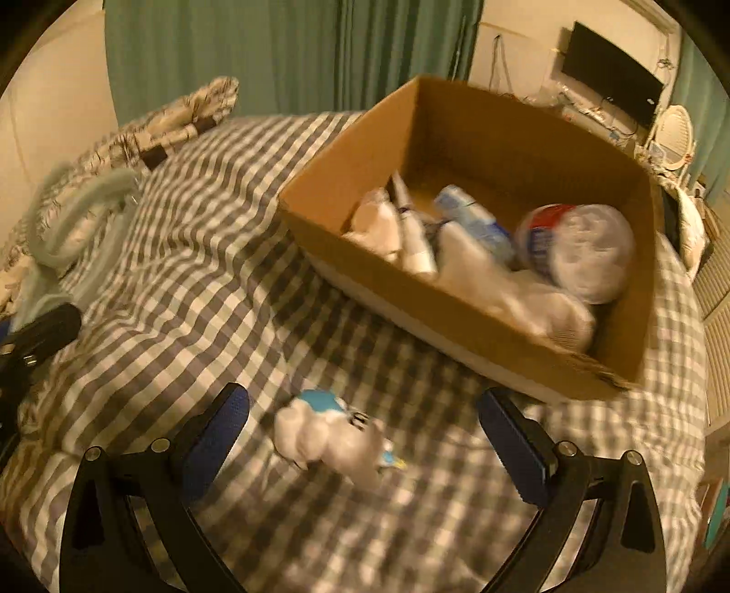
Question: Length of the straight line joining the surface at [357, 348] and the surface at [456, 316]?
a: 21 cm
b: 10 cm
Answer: b

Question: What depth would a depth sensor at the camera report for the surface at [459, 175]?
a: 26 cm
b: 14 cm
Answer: a

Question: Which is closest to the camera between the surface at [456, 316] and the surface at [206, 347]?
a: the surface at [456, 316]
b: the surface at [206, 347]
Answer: a

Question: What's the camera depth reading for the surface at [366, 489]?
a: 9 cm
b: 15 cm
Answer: b

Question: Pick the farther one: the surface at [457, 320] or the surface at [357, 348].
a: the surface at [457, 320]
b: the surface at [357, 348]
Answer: b

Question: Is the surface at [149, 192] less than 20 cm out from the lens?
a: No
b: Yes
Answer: a

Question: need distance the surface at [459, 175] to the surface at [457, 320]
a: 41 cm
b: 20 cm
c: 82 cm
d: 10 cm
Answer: b

